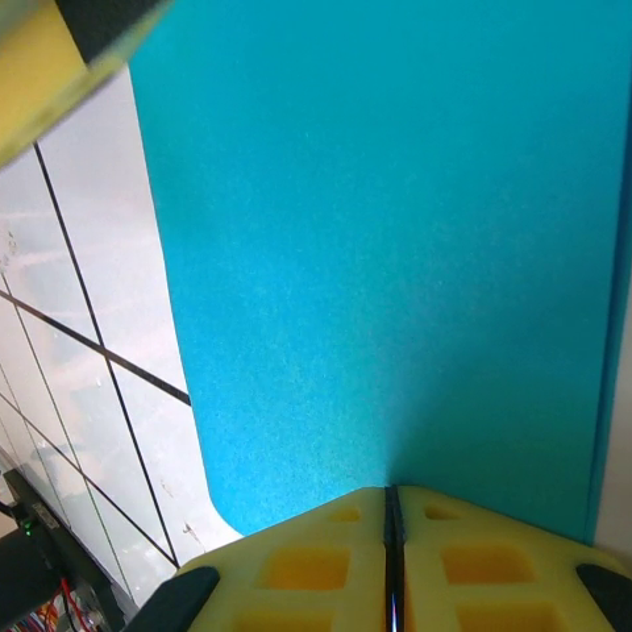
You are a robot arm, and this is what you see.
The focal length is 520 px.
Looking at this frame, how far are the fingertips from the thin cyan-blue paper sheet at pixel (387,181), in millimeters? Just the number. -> 58
